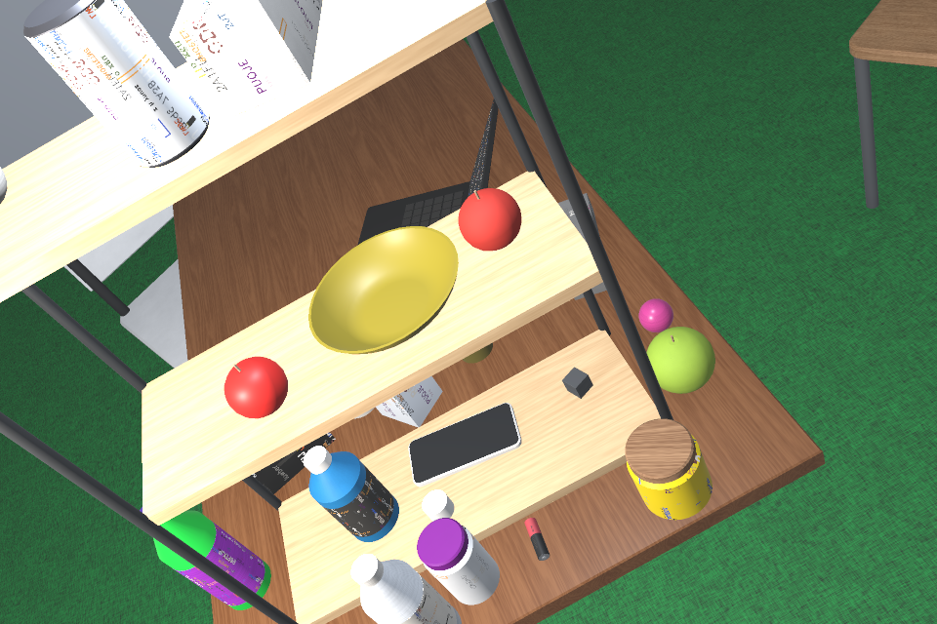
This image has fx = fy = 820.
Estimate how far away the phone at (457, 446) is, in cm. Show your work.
True span ≈ 14.9 cm
Endpoints: (411, 465), (517, 423)
Apparent span = √((517 - 411)² + (465 - 423)²) = 114 px
Depth = focal length · true span / apparent span = 820 · 14.9 / 114 = 107.2 cm
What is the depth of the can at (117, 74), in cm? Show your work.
True span ≈ 6.5 cm
Endpoints: (84, 104), (154, 42)
Apparent span = √((154 - 84)² + (104 - 42)²) = 94 px
Depth = focal length · true span / apparent span = 820 · 6.5 / 94 = 56.7 cm
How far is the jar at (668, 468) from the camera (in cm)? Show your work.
True span ≈ 11.1 cm
Endpoints: (645, 422), (692, 515)
Apparent span = √((692 - 645)² + (515 - 422)²) = 104 px
Depth = focal length · true span / apparent span = 820 · 11.1 / 104 = 87.5 cm
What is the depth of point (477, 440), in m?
1.053
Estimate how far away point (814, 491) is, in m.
1.596
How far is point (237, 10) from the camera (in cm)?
56.0
